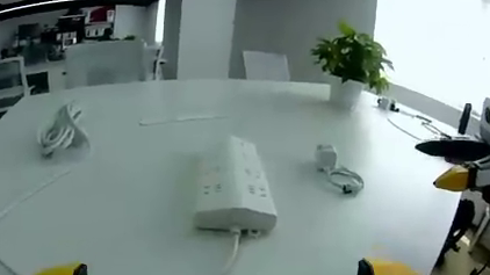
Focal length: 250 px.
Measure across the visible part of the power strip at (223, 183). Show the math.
True size ≈ 9.0 cm
Edges: (198, 182), (267, 185)
Apparent size = sqrt((267 - 198)^2 + (185 - 182)^2) = 69 px
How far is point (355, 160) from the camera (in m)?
0.464
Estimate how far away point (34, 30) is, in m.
3.686
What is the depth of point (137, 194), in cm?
31.0
